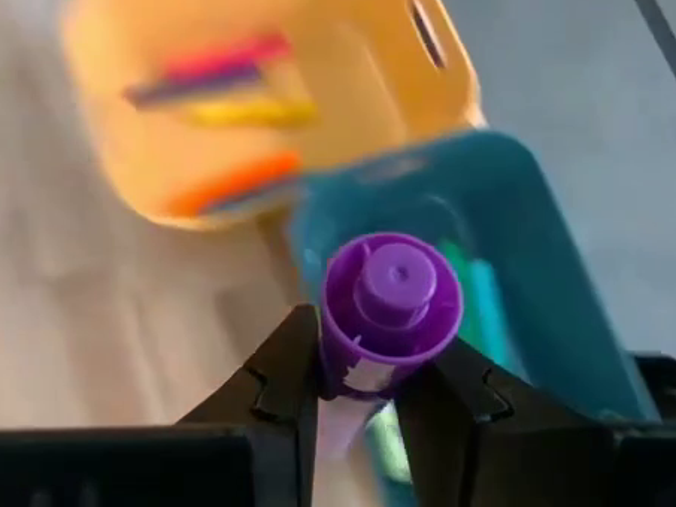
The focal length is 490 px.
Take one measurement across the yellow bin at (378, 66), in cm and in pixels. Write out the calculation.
Real span: about 20.9 cm
Edges: (89, 123), (442, 6)
Span in pixels = sqrt((442 - 89)^2 + (123 - 6)^2) = 372 px
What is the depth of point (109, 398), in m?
0.287
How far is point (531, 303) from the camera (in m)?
0.302
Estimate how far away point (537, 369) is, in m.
0.313
